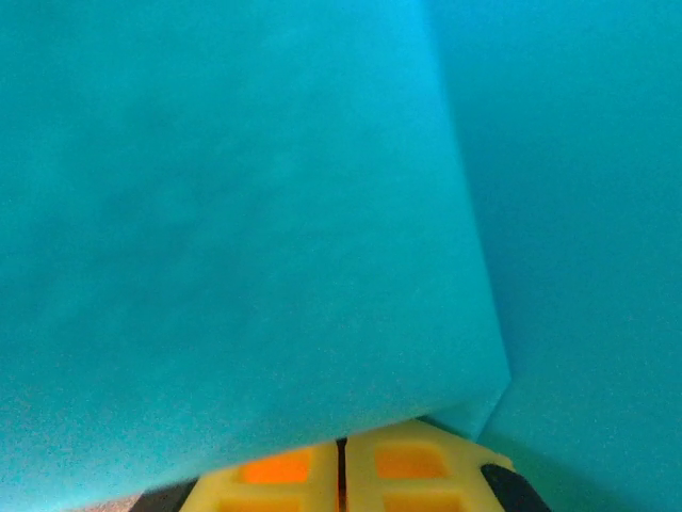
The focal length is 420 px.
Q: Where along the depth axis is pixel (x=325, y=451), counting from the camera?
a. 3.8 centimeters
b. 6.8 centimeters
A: b
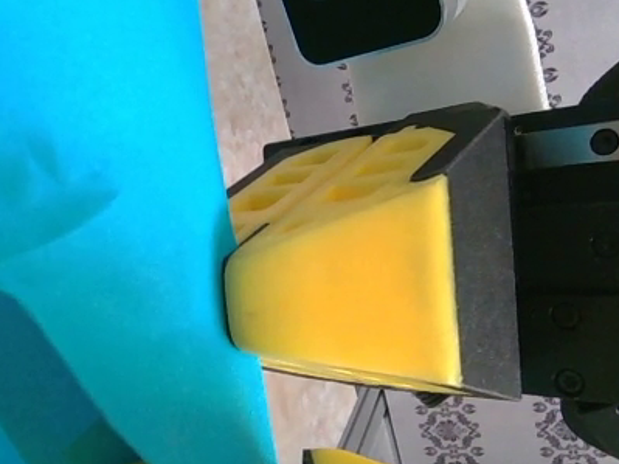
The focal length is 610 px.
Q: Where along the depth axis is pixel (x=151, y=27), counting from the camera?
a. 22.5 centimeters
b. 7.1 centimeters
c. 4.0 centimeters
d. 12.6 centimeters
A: b
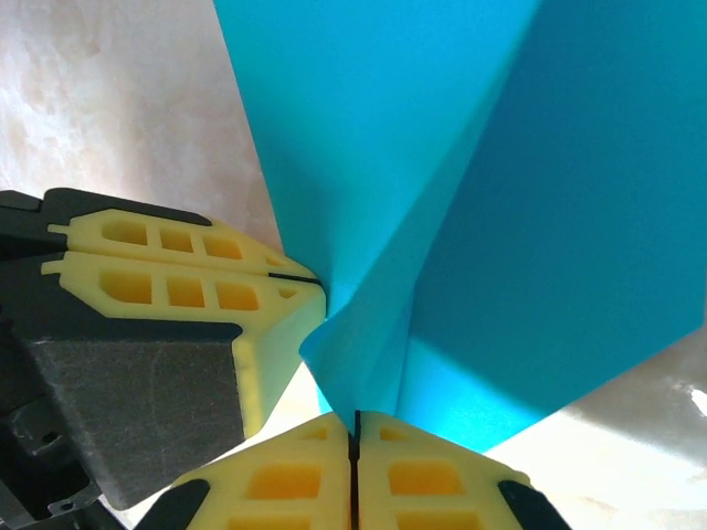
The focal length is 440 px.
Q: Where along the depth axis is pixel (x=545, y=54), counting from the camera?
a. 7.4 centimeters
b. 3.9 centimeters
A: a
